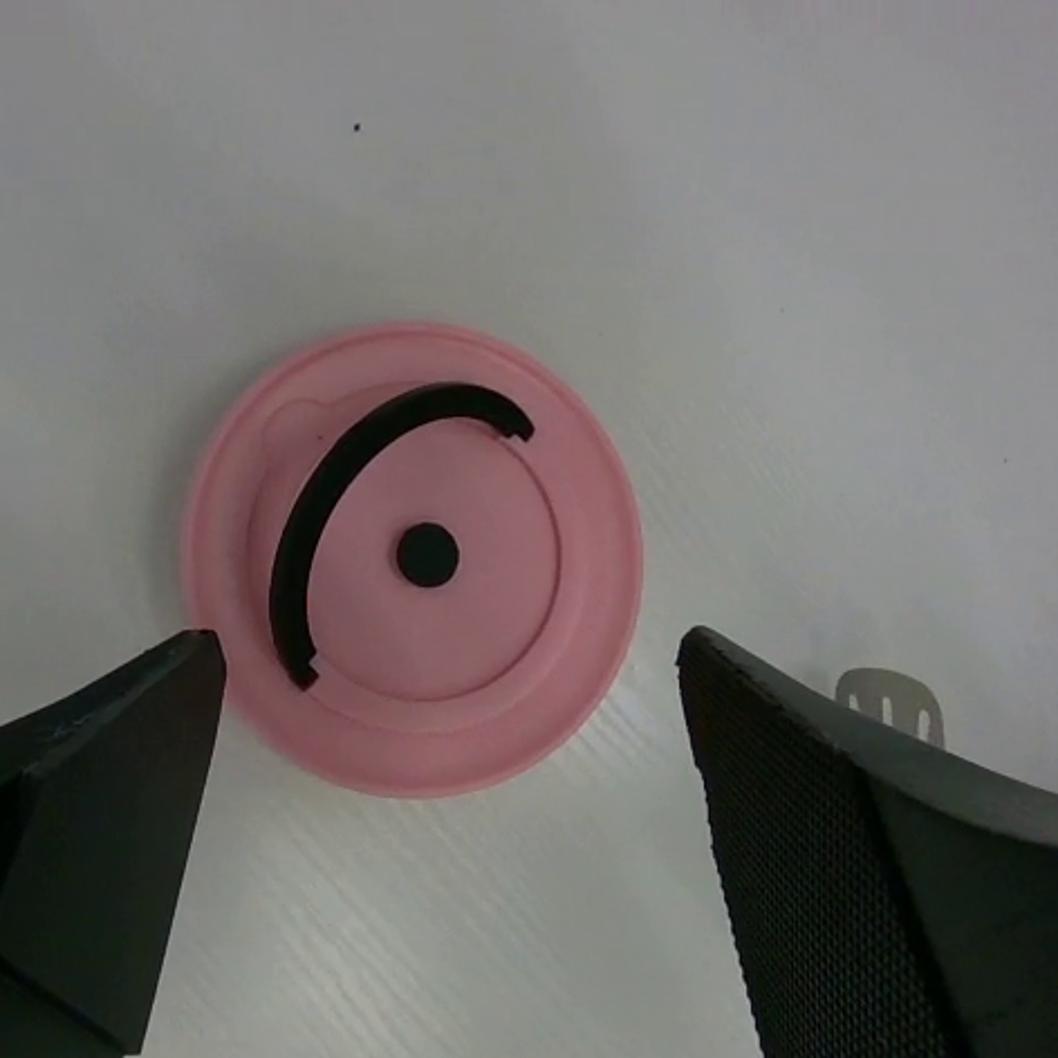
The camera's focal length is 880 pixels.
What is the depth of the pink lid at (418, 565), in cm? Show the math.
True span ~ 12.1 cm
Endpoints: (325, 341), (506, 776)
Span in the image = sqrt((506 - 325)**2 + (776 - 341)**2) = 471 px
Distance from the camera = focal length * true span / span in the image = 880 * 12.1 / 471 = 22.6 cm
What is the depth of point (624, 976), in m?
0.248
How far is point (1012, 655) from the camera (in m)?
0.294
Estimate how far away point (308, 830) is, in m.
0.228
